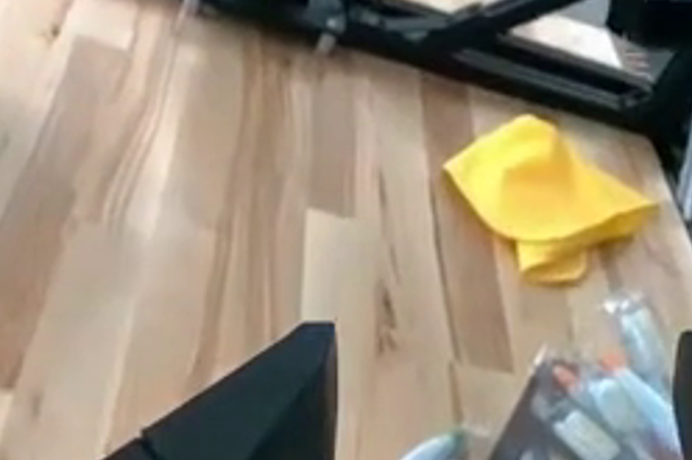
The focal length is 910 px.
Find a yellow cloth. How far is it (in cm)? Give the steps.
Pixel: (551, 204)
Edges: (495, 129), (594, 246)
Span in the image = sqrt((594 - 495)**2 + (246 - 129)**2) = 153 px
True span ~ 11.3 cm
Depth = focal length * true span / span in the image = 910 * 11.3 / 153 = 67.2 cm
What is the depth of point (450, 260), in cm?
59.7
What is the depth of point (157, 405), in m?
0.44
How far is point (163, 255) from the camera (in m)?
0.50
